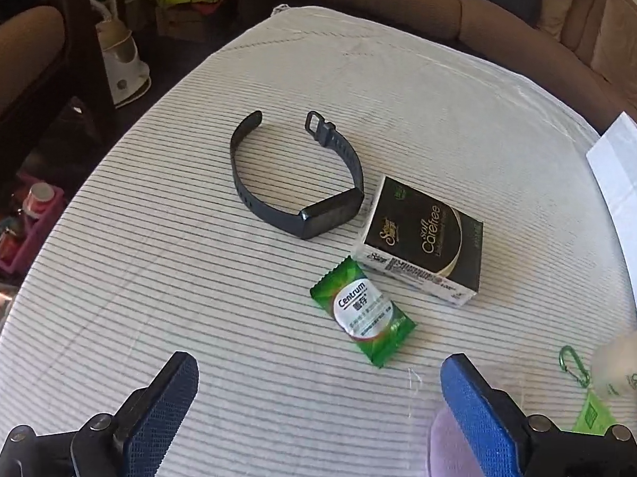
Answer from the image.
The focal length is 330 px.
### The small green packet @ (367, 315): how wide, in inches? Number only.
1.1

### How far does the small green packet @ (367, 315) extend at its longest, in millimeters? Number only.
55

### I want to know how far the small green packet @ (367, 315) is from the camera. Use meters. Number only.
0.168

